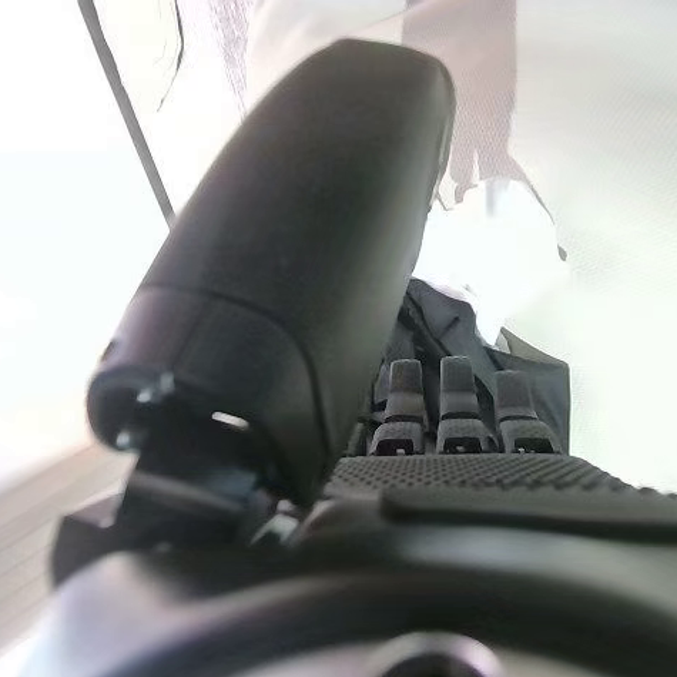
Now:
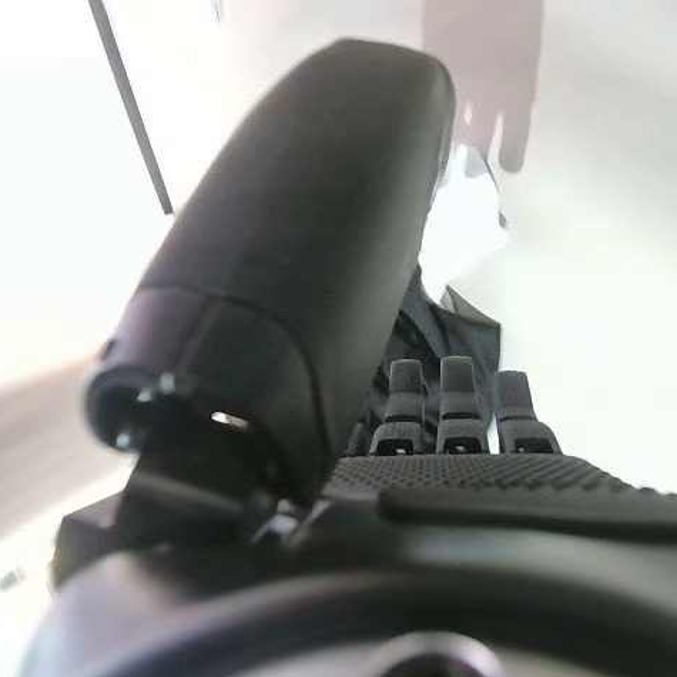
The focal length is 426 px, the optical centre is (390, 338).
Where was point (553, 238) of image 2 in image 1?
[621, 268]
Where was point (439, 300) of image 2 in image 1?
[494, 342]
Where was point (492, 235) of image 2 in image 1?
[551, 270]
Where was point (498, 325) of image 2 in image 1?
[562, 364]
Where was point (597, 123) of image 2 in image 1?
[657, 145]
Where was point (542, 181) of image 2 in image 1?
[602, 209]
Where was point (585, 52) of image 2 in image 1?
[631, 75]
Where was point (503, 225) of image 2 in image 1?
[563, 259]
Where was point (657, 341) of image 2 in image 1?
out of view
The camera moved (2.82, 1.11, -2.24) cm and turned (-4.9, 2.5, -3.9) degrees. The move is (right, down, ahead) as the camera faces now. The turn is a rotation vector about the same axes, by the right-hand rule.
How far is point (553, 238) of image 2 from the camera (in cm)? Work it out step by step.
Same point in image 1: (621, 268)
Lens distortion: small
Without the rotation = (621, 268) rotated by (4.9, -2.5, 3.9) degrees = (606, 247)
Parallax in x = 606 − 553 = 53 px
Pixels from centre = 606 − 390 = 216 px
Depth = (focal length × move right − pixels from centre × move ahead) ÷ parallax = (426 × 2.82 − 216 × (-2.24)) ÷ 53 = (1201.32 − (-483.84)) ÷ 53 = 1685.16 ÷ 53 = 31.8 cm
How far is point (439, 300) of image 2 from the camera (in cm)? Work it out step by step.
Same point in image 1: (494, 342)
Lens distortion: small
Without the rotation = (494, 342) rotated by (4.9, -2.5, 3.9) degrees = (475, 312)
Parallax in x = 475 − 439 = 36 px
Pixels from centre = 475 − 390 = 85 px
Depth = (focal length × move right − pixels from centre × move ahead) ÷ parallax = (426 × 2.82 − 85 × (-2.24)) ÷ 36 = (1201.32 − (-190.4)) ÷ 36 = 1391.72 ÷ 36 = 38.7 cm
